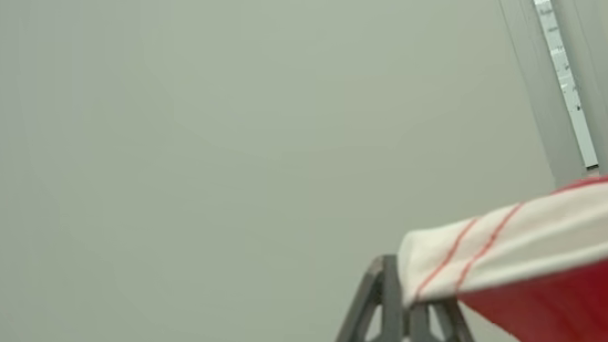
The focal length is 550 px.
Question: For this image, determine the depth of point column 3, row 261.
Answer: 518 mm

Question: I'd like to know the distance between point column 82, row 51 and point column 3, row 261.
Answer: 200 mm

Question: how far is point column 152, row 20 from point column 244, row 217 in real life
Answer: 187 mm

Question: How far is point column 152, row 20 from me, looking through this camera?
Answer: 504 mm

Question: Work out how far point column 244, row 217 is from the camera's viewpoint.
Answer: 467 mm

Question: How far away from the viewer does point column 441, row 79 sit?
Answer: 453 mm

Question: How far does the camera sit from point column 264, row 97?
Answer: 470 mm

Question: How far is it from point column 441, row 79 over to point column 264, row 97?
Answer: 148 mm

